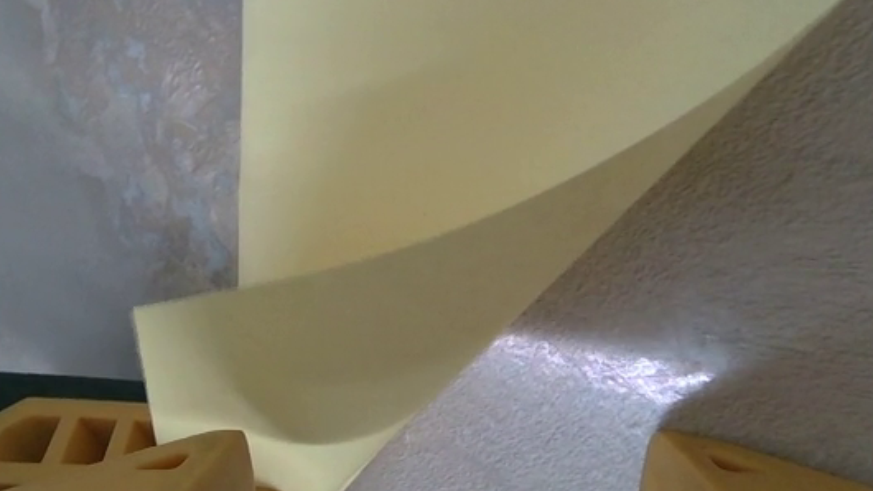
Input: how much do i slide the jaws over and up or down so they're lined up on the paper at column 499, row 23
Options: right 1 cm and down 6 cm | right 1 cm and up 6 cm
Output: right 1 cm and up 6 cm
Input: Camera distance of the paper at column 499, row 23?
Options: 14 cm | 8 cm
Output: 8 cm
